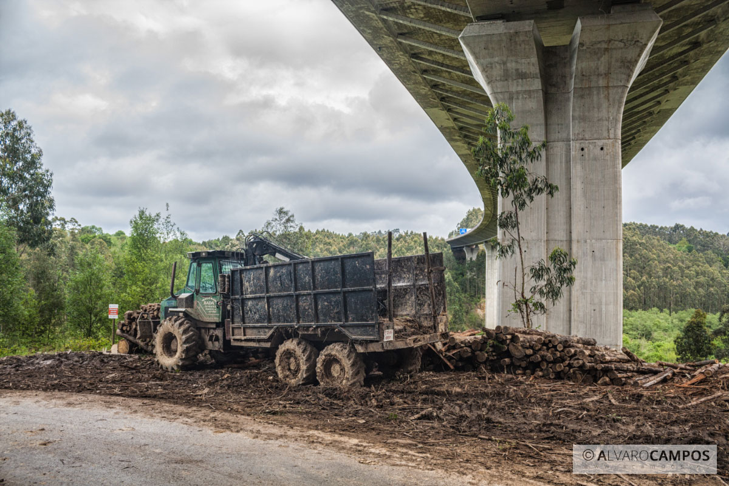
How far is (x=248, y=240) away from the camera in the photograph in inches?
457

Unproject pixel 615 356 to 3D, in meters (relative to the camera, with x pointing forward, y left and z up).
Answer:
(8.78, -4.52, -2.05)

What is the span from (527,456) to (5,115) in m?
40.2

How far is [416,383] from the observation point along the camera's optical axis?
27.8 ft

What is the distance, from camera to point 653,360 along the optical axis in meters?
32.6

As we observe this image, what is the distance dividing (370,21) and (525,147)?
5.90 metres

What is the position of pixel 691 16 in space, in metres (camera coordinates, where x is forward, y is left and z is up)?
(12.36, -8.29, 5.75)

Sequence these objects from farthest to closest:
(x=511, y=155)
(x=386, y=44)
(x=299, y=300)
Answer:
(x=386, y=44) > (x=511, y=155) > (x=299, y=300)

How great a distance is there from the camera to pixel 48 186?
1359 inches

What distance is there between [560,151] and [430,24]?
497 centimetres

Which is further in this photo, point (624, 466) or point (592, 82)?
point (592, 82)

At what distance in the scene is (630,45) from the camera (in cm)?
1038

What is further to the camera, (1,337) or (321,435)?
(1,337)

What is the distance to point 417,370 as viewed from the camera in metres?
9.41

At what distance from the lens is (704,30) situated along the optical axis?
13125 mm

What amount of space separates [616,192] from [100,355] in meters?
14.5

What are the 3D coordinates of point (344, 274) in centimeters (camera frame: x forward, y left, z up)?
(832, 35, -53)

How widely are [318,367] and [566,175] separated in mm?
7215

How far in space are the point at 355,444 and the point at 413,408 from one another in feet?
5.58

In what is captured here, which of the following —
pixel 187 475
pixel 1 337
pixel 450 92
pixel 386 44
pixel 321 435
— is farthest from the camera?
pixel 1 337

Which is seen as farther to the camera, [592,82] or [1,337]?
[1,337]

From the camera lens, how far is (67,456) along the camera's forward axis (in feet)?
17.5

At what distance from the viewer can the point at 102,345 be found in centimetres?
2333
